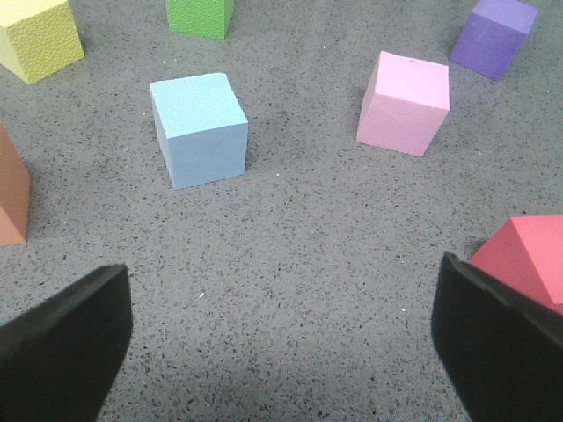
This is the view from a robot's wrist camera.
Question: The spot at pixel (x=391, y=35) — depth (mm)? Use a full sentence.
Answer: Looking through the camera, the spot at pixel (x=391, y=35) is about 510 millimeters away.

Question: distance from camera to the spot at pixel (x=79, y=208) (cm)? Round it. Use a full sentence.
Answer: The estimated depth of the spot at pixel (x=79, y=208) from the camera is 32 centimeters.

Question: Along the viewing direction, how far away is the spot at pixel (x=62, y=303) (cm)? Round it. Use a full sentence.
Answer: The spot at pixel (x=62, y=303) is at a depth of 8 centimeters.

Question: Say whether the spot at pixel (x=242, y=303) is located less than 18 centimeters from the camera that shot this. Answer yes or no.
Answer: no

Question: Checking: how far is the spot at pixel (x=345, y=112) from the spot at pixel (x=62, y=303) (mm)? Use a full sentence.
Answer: The real-world distance between the spot at pixel (x=345, y=112) and the spot at pixel (x=62, y=303) is approximately 371 millimeters.

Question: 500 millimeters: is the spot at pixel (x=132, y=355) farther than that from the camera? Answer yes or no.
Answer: no

